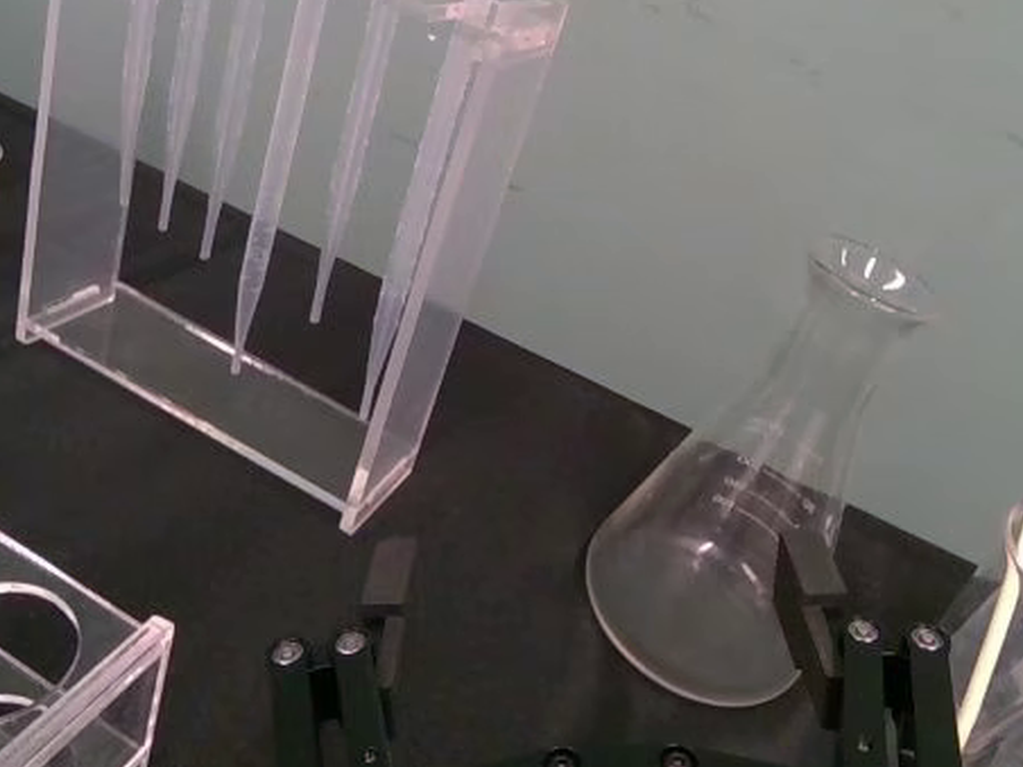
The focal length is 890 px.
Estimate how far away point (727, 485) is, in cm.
28.1
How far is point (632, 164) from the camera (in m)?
0.668
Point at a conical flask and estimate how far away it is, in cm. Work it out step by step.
Location: (680, 562)
Edge pixels: (665, 684), (829, 238)
Size in the image = sqrt((829 - 665)^2 + (684 - 238)^2) = 475 px
Actual size: about 15.4 cm
Depth = focal length * actual size / size in the image = 890 * 15.4 / 475 = 28.9 cm
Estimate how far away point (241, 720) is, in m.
0.240
